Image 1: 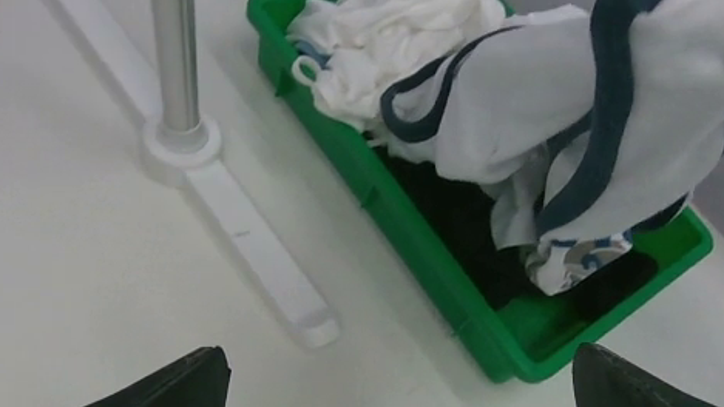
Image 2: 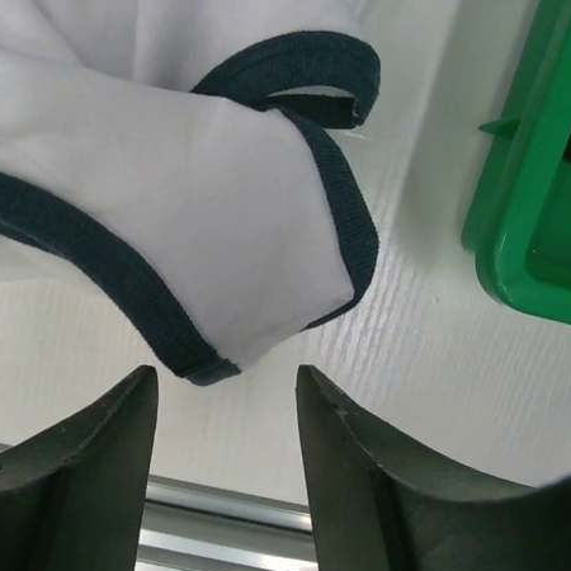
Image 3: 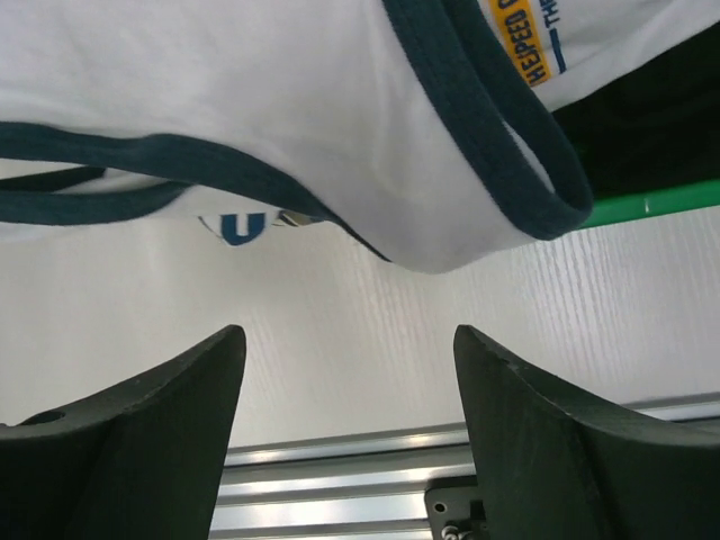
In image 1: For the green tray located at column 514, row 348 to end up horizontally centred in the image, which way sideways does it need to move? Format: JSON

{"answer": "left"}

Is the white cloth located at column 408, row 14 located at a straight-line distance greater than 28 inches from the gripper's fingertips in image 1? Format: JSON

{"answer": false}

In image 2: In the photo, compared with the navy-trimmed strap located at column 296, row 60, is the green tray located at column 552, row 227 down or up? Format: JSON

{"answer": "down"}

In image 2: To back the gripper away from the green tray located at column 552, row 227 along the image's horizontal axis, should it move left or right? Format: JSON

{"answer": "left"}

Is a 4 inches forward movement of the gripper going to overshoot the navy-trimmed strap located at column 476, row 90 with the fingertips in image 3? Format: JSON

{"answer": true}

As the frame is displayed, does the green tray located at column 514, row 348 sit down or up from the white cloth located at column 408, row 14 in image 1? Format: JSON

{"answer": "down"}

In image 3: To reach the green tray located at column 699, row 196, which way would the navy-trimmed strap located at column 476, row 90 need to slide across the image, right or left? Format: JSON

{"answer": "right"}

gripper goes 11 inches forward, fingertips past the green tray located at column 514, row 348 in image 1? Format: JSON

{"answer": true}

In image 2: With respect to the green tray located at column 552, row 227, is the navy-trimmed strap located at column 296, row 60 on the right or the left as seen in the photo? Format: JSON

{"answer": "left"}

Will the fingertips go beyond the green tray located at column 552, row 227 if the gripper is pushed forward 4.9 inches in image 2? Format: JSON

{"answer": true}

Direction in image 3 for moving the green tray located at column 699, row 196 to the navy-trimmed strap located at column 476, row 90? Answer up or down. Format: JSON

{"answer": "up"}

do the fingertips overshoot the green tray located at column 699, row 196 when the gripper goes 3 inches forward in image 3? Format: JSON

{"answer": true}

